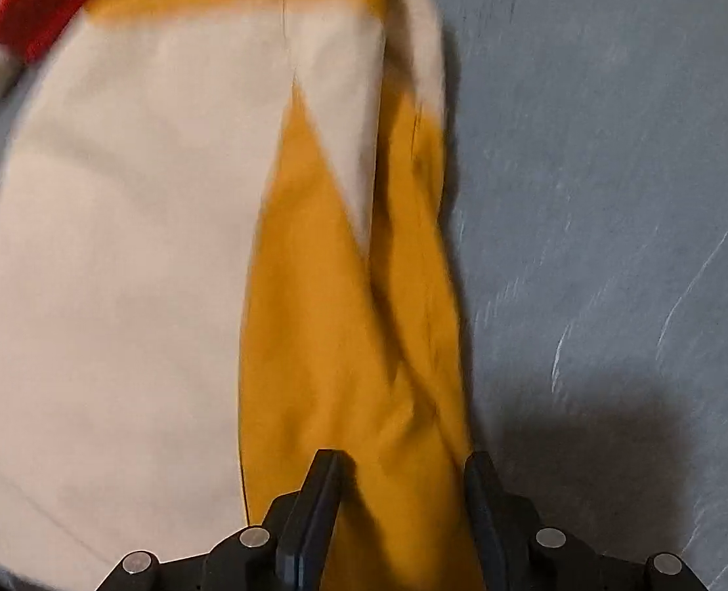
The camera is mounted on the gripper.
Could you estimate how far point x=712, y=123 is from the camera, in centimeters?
Roughly 15.7 centimeters from the viewpoint.
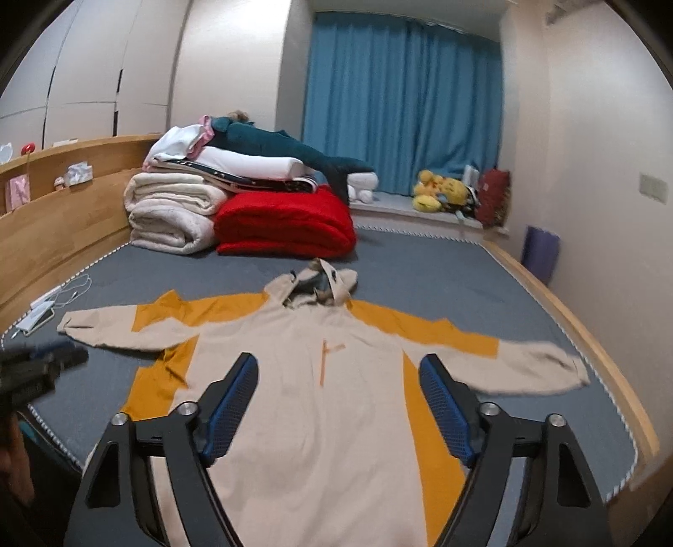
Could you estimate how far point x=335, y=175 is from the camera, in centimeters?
Roughly 106.8 centimeters from the viewpoint.
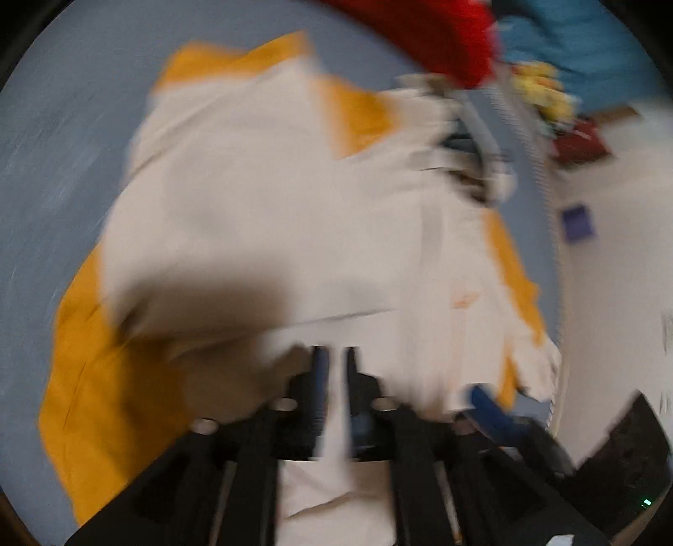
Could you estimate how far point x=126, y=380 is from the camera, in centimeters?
Roughly 11.3 centimeters from the viewpoint.
